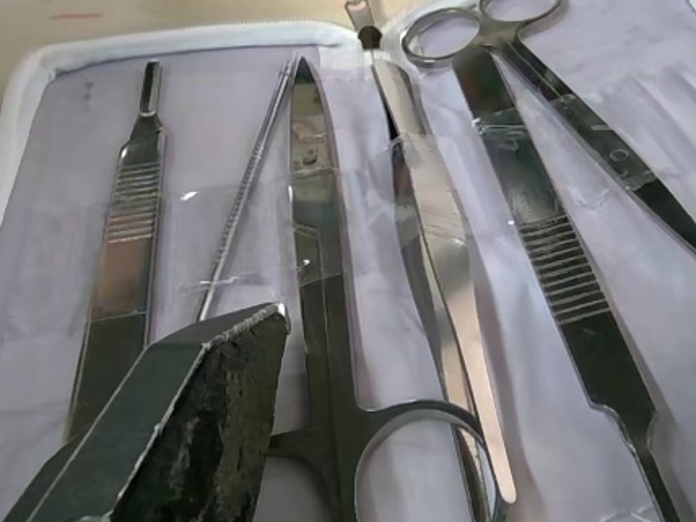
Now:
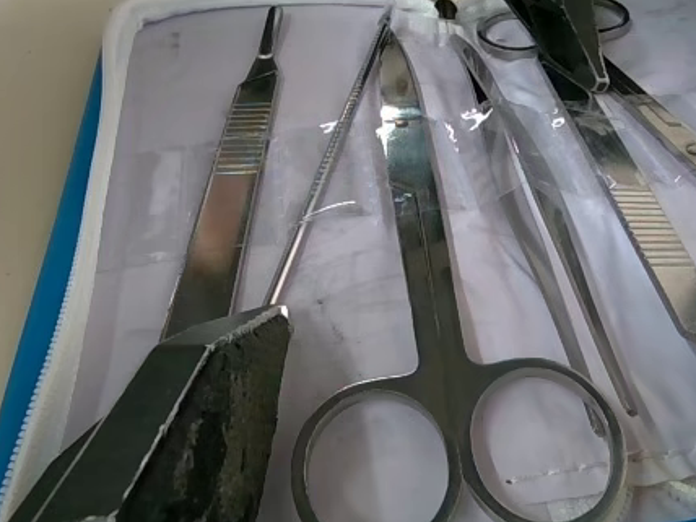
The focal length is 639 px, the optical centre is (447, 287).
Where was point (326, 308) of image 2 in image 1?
hidden
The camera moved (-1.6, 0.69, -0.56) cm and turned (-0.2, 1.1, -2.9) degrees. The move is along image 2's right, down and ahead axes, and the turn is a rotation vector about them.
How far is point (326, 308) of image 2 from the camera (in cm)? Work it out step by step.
Match in image 1: hidden, so can't triangulate
Depth by eye ≈ 10.2 cm
